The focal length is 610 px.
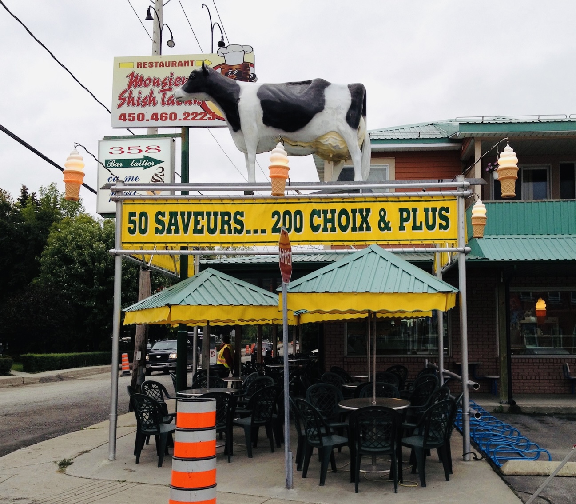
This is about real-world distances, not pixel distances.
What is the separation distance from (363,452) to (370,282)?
1984 millimetres

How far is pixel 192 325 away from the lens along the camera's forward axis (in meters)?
10.5

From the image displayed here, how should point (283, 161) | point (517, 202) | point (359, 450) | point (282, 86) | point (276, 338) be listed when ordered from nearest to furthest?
point (359, 450) → point (283, 161) → point (282, 86) → point (517, 202) → point (276, 338)

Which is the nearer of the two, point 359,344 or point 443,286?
point 443,286

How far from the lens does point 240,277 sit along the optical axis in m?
15.9

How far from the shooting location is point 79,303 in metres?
33.8

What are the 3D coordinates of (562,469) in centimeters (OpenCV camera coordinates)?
(334, 264, 740)

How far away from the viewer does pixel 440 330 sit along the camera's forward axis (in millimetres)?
10281

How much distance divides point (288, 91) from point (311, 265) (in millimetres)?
5528

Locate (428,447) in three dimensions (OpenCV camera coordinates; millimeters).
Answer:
(1636, 2268, 7066)

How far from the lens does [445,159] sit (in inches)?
687

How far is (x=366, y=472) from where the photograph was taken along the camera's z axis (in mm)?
7492

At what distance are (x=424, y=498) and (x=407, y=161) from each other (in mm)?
12279

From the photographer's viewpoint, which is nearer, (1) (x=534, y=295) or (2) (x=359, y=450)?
(2) (x=359, y=450)

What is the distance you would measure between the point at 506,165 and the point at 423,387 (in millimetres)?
3446

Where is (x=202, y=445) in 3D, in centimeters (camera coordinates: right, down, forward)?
(-76, 172, 543)

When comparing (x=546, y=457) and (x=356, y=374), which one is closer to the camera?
(x=546, y=457)

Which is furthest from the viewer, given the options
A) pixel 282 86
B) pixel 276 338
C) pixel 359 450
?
pixel 276 338

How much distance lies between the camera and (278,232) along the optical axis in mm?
9156

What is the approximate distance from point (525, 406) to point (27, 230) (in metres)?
39.2

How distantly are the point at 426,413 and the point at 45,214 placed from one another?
44.9m

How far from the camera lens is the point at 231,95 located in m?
10.2

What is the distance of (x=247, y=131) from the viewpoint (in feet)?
33.5
